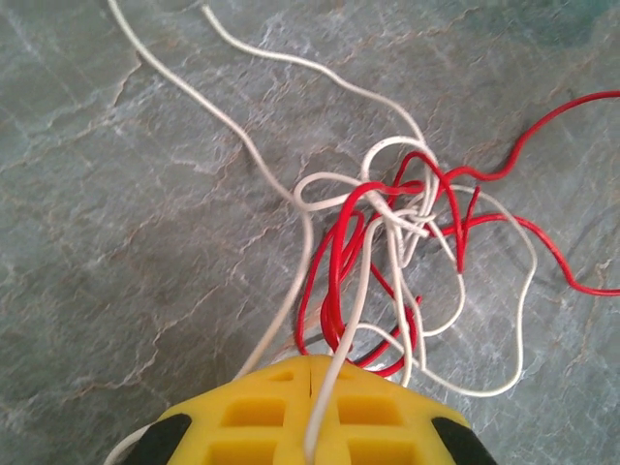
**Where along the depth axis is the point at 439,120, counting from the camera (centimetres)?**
Approximately 15.6 centimetres.

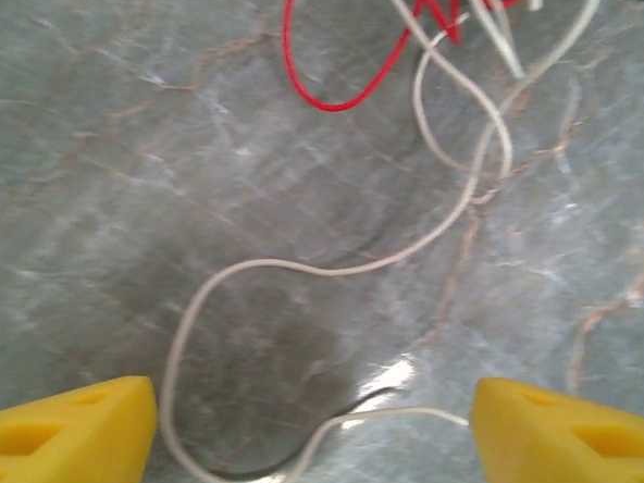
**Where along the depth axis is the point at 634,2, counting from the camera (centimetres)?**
Approximately 18.7 centimetres.

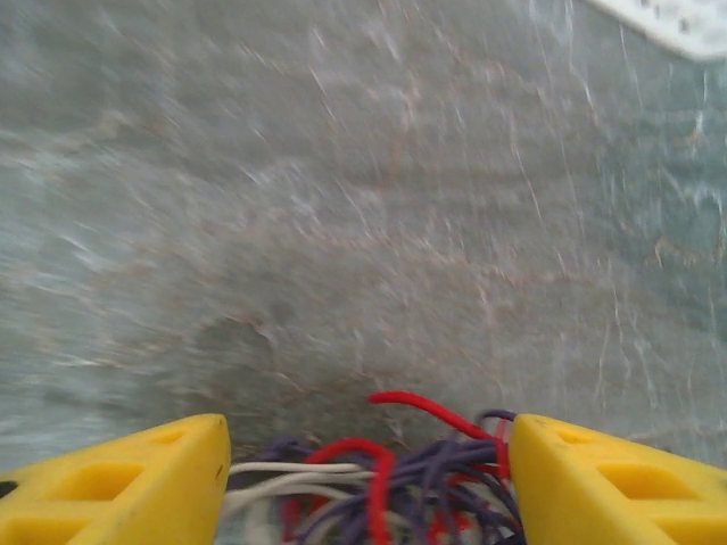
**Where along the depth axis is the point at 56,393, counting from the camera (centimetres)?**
Approximately 11.1 centimetres.

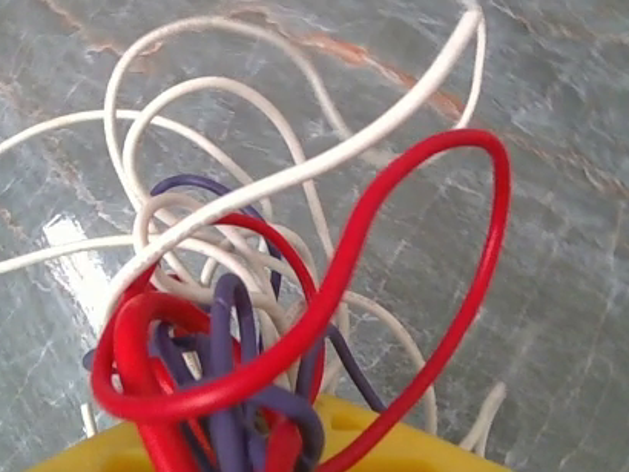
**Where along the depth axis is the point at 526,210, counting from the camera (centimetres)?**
Approximately 16.3 centimetres.

